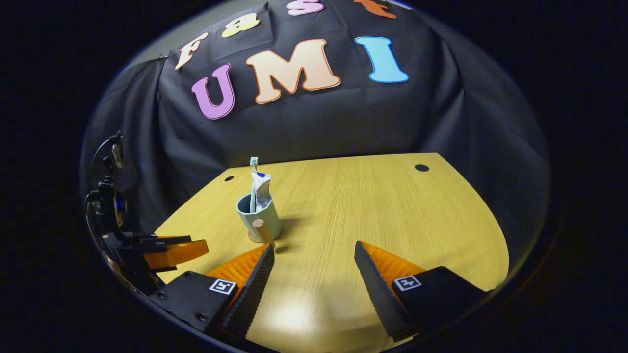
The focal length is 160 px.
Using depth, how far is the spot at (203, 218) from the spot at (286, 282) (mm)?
441 millimetres

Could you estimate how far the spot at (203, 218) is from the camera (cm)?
47.7 centimetres

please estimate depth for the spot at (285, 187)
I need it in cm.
56.5 centimetres

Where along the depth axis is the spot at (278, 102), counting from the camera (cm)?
55.3 centimetres

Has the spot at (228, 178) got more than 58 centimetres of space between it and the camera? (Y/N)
Y

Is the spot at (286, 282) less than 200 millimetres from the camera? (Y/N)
N

